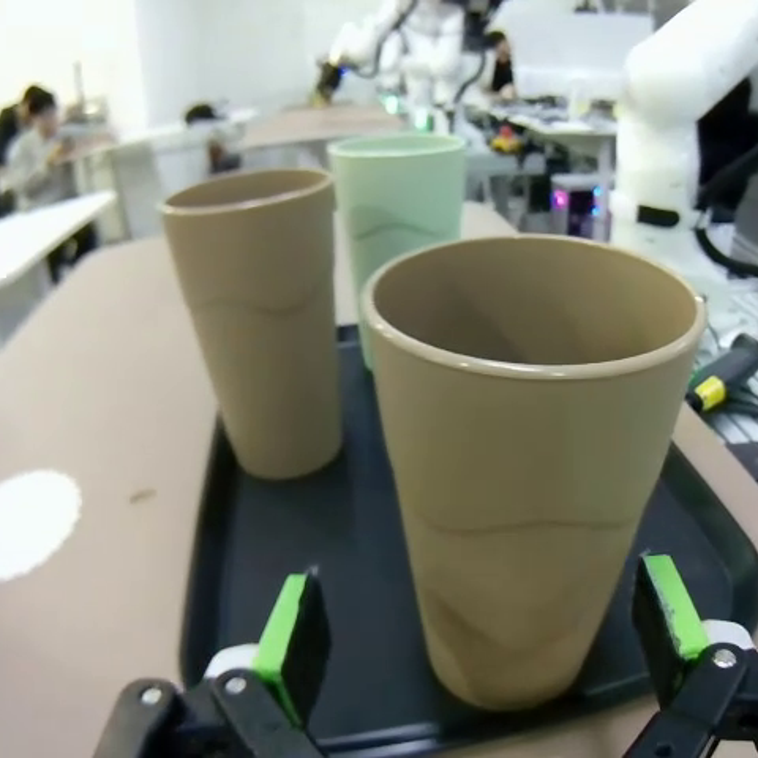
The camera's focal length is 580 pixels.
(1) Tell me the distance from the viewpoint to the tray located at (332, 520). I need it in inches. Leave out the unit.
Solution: 11.4
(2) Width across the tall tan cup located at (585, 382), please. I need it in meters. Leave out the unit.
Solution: 0.069
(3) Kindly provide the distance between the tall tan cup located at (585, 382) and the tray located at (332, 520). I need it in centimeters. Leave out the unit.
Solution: 21.2
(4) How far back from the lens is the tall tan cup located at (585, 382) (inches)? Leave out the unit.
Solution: 4.3
